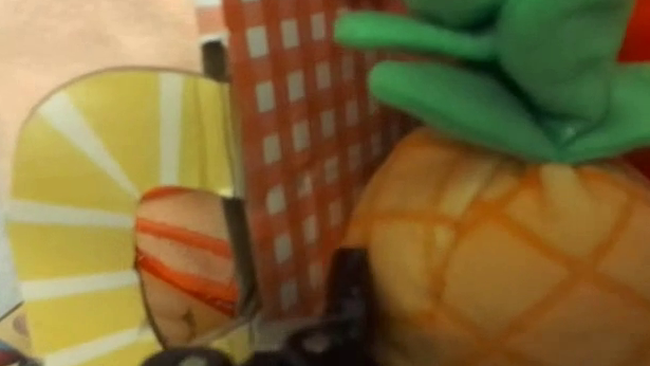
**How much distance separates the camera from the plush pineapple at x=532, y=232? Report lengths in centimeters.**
Approximately 13.5 cm.

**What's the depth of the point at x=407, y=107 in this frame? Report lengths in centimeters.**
Approximately 13.1 cm.

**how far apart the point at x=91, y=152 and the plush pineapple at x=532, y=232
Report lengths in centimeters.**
Approximately 8.3 cm.

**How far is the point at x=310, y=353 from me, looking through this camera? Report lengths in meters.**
Approximately 0.118 m.

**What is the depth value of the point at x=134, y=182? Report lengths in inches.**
Approximately 6.0 in.

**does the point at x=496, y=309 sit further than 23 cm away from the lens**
Nope.

